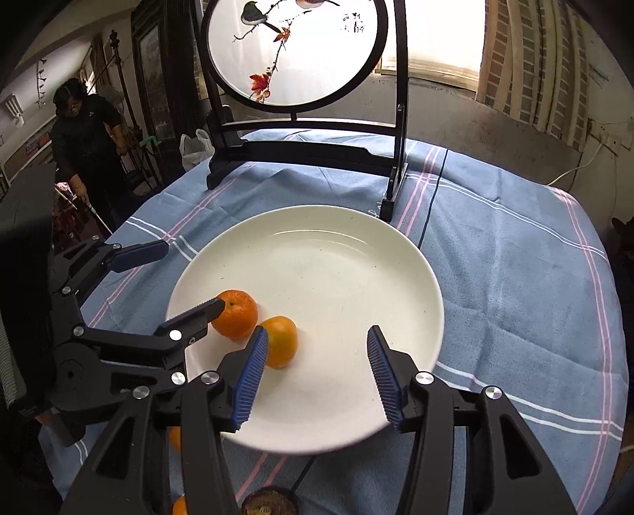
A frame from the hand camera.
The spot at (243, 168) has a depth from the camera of 46 cm.
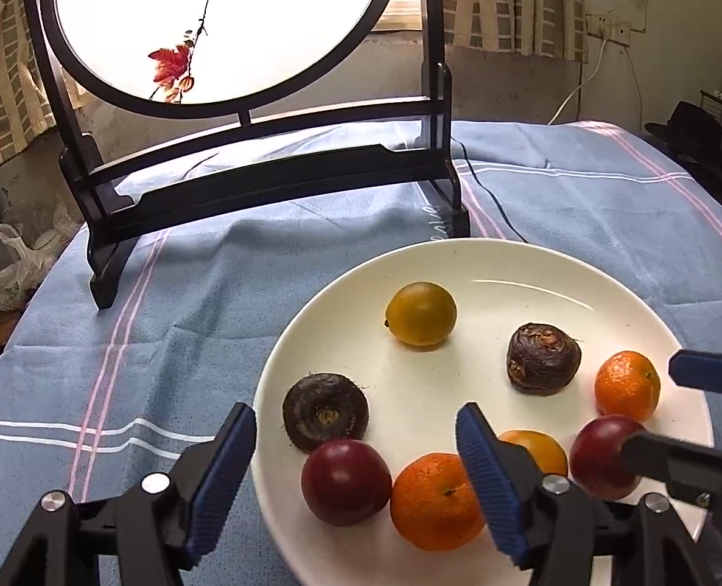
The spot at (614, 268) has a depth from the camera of 28 cm.
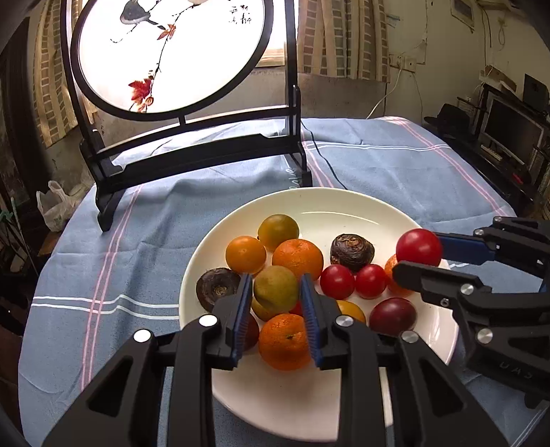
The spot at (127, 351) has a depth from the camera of 5 cm.
